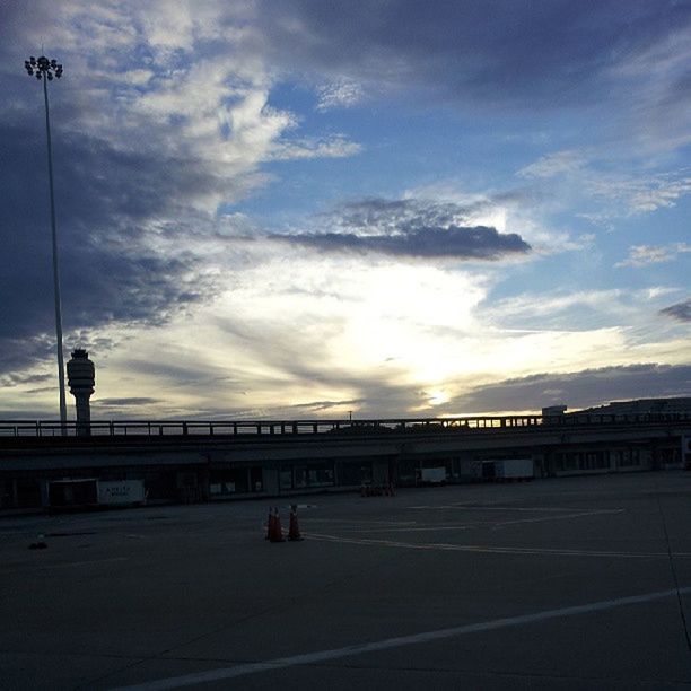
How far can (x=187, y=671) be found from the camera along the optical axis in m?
8.82

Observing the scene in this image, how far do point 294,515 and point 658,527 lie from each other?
9.89 meters

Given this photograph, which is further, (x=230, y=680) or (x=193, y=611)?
(x=193, y=611)

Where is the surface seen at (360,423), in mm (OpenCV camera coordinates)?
(1408, 7248, 77125)

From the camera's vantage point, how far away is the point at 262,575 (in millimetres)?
16094

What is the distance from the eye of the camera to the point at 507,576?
14523 mm

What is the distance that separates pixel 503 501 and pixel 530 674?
3186 cm

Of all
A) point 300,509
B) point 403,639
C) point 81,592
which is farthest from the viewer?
point 300,509

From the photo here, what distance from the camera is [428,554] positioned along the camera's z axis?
18.4m

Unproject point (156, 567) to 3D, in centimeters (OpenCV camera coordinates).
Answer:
(-415, 487, 1833)

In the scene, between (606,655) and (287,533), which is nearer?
(606,655)

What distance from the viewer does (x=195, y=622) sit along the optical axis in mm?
11484

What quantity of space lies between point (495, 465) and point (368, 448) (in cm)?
1111

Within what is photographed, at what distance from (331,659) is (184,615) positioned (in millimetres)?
3747

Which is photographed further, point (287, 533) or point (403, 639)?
point (287, 533)

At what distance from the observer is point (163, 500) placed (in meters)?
62.2

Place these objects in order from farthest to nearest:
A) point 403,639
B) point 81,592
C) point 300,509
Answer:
point 300,509 → point 81,592 → point 403,639

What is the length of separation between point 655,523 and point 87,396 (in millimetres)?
65508

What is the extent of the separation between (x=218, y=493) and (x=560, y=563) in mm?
53237

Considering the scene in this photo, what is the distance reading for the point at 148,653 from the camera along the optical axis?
9719mm

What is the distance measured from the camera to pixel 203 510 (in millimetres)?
45562

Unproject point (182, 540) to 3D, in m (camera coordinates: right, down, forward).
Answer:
(-4.99, 5.96, 25.56)

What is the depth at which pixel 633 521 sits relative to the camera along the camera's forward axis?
2475 centimetres
